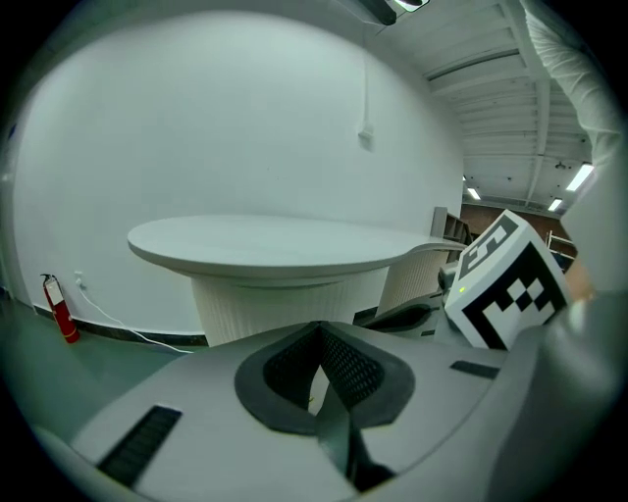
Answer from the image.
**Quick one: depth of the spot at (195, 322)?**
0.635 m.

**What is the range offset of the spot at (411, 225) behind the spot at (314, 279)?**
0.992 m.

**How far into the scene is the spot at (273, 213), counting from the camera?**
0.664 m.

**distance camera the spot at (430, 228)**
1.233 m.

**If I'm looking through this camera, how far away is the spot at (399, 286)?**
0.671 m.

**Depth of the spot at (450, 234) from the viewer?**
1.257 m.

